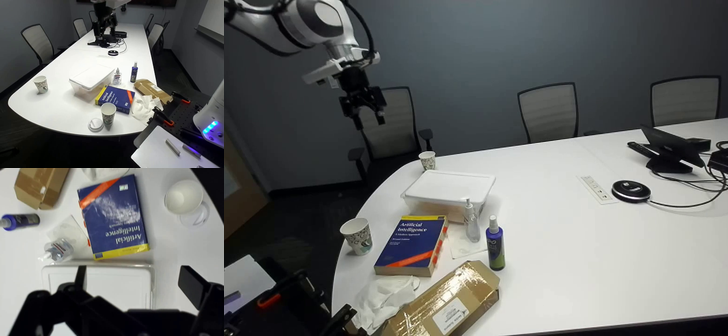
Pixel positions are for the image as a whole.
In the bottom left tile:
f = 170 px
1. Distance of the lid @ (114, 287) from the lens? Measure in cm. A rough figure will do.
About 50 cm.
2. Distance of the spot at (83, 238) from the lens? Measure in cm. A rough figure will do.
About 60 cm.
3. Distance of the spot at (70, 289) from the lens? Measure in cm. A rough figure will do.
About 11 cm.
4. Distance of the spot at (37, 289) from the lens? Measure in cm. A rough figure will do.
About 67 cm.
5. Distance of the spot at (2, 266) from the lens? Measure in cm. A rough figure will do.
About 67 cm.
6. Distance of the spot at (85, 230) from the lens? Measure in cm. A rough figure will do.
About 59 cm.
